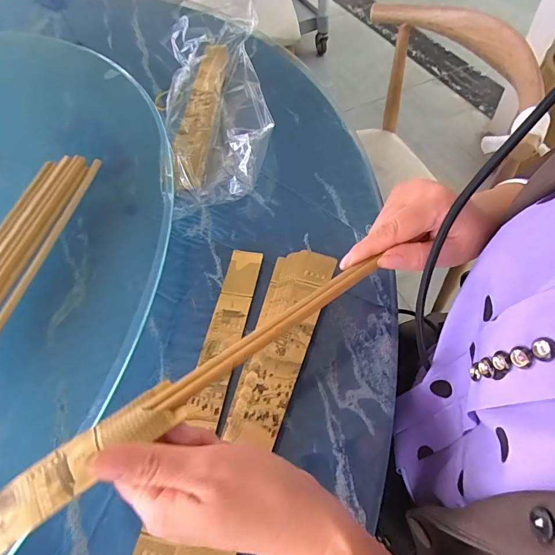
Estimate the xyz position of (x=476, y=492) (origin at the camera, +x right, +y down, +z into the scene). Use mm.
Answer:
(122, 131, 236)

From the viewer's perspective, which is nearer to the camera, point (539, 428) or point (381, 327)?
point (539, 428)

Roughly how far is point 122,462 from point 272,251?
0.782 ft

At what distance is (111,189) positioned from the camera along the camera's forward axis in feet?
1.514

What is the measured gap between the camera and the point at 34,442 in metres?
0.302

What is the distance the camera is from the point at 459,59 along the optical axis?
6.064 feet

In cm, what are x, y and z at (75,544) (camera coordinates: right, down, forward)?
(-14.1, 18.7, 27.8)

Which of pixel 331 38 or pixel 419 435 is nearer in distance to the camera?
pixel 419 435

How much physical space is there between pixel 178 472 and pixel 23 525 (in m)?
0.084

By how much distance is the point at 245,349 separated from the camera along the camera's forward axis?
23.9cm

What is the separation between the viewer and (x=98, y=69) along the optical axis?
540mm

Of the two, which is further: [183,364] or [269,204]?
[269,204]

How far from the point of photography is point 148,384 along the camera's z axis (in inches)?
13.11

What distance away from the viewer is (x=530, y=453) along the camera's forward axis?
0.182 metres

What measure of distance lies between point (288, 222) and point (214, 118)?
188 mm

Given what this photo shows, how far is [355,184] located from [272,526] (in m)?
0.338

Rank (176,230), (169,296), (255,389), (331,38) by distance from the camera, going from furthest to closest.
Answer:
(331,38) → (176,230) → (169,296) → (255,389)

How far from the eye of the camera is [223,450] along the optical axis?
0.662 feet

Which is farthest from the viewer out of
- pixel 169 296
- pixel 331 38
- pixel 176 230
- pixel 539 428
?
pixel 331 38

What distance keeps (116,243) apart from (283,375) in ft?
0.769

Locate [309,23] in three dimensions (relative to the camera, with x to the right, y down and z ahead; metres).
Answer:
(0.157, -1.251, 1.837)

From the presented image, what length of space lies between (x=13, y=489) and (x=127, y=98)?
1.513 feet

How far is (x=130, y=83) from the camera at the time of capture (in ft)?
1.687
